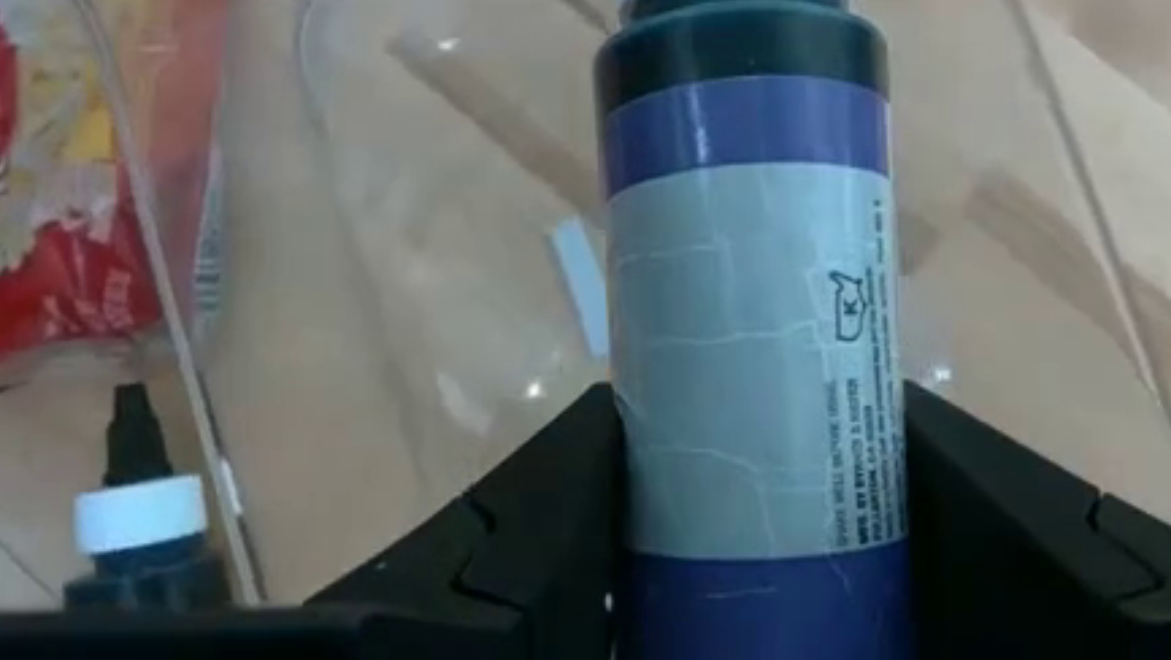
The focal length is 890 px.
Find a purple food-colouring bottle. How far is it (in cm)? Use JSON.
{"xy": [745, 231], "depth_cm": 8.9}
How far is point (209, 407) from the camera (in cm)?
23.8
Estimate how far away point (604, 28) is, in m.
0.255
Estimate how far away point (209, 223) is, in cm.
22.7
